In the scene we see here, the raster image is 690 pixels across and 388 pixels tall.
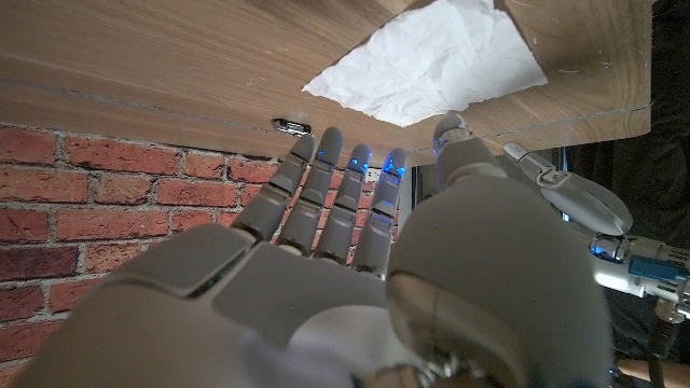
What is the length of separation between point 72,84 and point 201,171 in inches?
13.72

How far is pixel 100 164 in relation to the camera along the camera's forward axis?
0.512 metres

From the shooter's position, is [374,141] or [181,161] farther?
[181,161]

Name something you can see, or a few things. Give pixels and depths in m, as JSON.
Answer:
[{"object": "small dark toy car", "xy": [291, 127], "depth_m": 0.414}]

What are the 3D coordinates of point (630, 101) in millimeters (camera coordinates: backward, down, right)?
(-318, -123, 372)

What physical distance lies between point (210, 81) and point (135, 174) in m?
0.430

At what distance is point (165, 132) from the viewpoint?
1.573ft

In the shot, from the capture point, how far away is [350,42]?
20.9 centimetres

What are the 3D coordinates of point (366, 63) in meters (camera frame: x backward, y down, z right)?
(-0.233, -0.125, 0.016)

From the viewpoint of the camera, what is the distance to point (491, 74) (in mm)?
251

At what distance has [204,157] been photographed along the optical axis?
2.073ft

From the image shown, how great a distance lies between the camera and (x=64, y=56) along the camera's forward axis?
0.768 ft

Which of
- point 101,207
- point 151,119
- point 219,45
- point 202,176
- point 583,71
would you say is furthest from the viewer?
point 202,176

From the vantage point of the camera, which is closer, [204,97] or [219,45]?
[219,45]

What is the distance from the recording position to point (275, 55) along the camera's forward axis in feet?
0.745

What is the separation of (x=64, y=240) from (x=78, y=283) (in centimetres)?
8.6

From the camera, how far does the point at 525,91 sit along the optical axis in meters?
0.293

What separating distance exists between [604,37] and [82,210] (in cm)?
83.5
